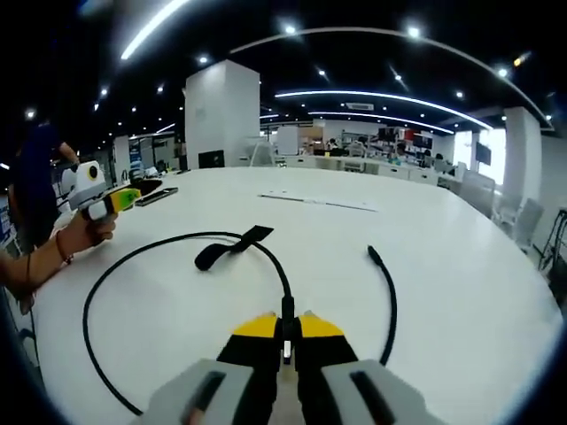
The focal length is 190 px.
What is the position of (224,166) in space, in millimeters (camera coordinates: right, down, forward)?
(-893, -877, 2546)

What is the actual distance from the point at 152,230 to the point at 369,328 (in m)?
0.363

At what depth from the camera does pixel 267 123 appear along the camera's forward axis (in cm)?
505.5

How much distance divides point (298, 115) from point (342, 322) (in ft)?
20.721

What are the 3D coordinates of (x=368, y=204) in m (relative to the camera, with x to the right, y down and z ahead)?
(0.195, -0.050, 0.404)

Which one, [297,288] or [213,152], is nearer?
[297,288]

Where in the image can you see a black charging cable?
[166, 242]

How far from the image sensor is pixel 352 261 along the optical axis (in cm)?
20.4

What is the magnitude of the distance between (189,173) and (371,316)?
4.171ft

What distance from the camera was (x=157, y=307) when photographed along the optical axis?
0.433ft

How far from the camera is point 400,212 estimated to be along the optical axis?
35.9 cm

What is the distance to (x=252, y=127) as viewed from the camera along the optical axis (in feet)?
9.581

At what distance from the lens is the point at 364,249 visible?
0.749ft

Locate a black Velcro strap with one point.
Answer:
[235, 248]

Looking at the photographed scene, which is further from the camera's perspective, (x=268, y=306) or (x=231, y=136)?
(x=231, y=136)

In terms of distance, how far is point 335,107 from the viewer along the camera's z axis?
4753 millimetres

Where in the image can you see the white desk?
[461, 266]

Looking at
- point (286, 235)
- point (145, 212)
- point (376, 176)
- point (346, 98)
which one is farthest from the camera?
point (346, 98)

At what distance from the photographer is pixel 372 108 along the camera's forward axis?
4.415 metres

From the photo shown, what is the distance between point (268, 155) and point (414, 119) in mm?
5205
